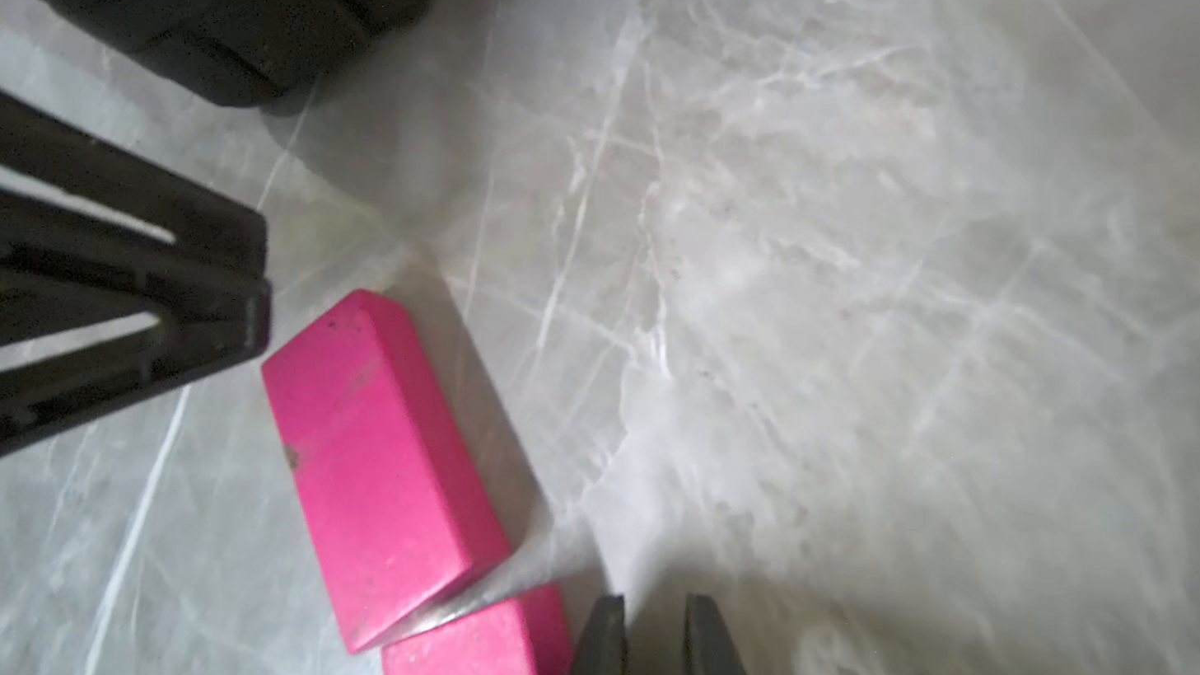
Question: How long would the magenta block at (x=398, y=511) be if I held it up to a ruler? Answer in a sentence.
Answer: The estimated length of the magenta block at (x=398, y=511) is 5.9 centimetres.

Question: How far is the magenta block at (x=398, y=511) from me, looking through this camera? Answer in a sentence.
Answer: The magenta block at (x=398, y=511) is at a depth of 10.3 centimetres.

